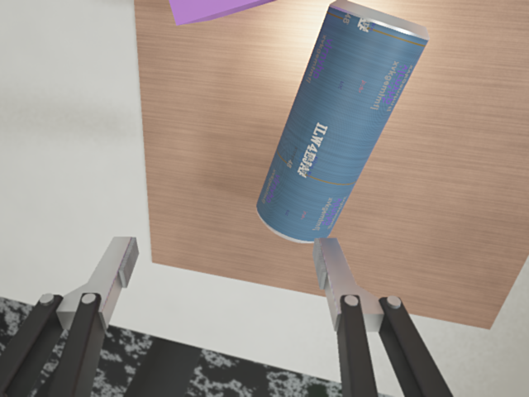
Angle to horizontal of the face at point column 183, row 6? 0 deg.
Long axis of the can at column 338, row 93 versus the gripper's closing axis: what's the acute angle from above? 73 deg.
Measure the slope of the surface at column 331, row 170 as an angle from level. 15 deg.
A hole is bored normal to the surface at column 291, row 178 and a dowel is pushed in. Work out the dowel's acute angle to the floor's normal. 28 deg.
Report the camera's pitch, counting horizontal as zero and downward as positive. 61 deg.
